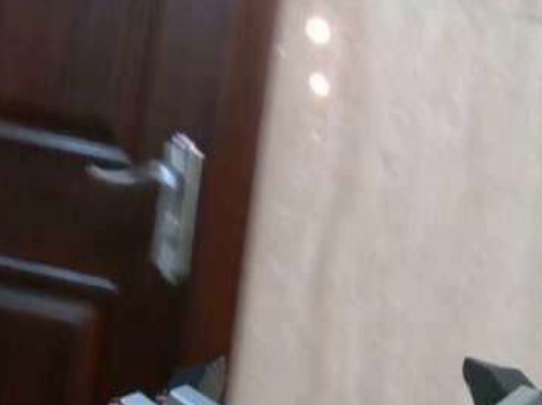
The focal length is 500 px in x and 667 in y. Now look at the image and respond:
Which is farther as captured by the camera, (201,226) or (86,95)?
(86,95)

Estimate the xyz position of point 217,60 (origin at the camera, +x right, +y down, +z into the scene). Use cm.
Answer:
(-7.0, -14.7, 69.4)

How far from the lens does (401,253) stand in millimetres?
566

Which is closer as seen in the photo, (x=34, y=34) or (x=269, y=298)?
(x=269, y=298)

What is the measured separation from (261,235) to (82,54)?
336mm

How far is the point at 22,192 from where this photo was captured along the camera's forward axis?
0.704 metres

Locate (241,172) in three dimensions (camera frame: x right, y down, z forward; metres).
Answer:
(-0.030, -0.025, 0.566)

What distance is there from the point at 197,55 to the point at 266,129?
0.180 metres

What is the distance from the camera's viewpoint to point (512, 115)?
22.42 inches

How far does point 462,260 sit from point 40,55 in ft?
1.960

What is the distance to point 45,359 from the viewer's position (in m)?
0.687

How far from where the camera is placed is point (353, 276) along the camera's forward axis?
56.8cm

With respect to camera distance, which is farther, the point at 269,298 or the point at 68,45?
the point at 68,45

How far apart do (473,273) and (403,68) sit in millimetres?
202

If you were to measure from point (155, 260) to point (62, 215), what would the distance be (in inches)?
5.35

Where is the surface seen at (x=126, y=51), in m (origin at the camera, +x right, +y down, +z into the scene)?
(-0.195, -0.157, 0.707)

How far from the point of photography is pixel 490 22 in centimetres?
58.0

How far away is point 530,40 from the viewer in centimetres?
57.5

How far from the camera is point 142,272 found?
68.5 cm

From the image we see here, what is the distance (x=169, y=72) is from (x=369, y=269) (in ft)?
1.129

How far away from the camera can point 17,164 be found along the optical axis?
27.82 inches
